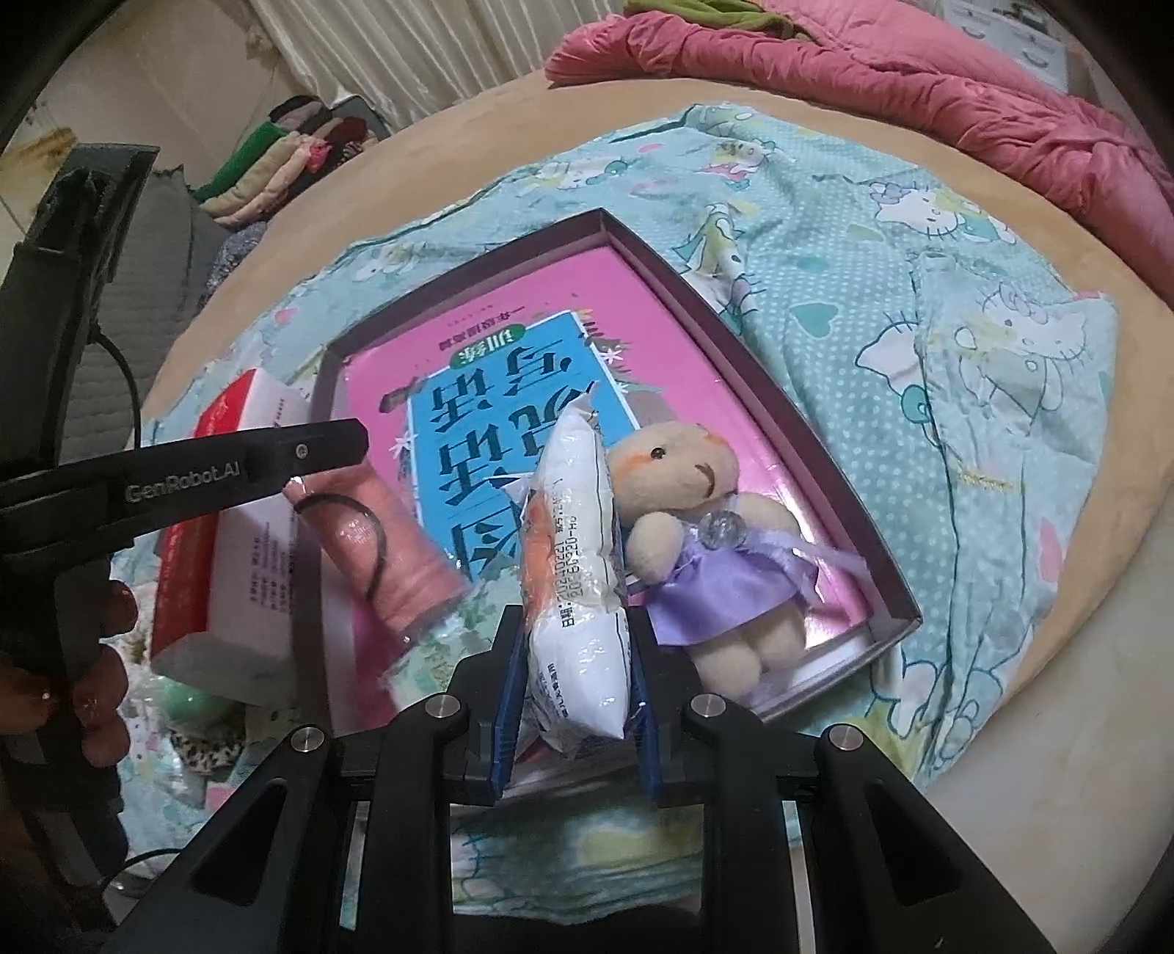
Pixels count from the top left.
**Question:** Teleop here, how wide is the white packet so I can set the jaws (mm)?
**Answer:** 25 millimeters.

